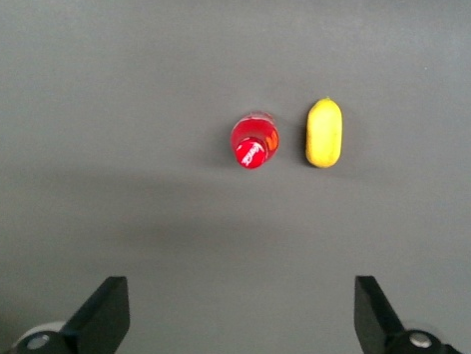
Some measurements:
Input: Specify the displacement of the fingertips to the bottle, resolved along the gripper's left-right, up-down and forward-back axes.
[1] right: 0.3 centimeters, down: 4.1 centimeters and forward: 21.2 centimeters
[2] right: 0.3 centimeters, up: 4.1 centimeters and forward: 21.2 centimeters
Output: [2] right: 0.3 centimeters, up: 4.1 centimeters and forward: 21.2 centimeters
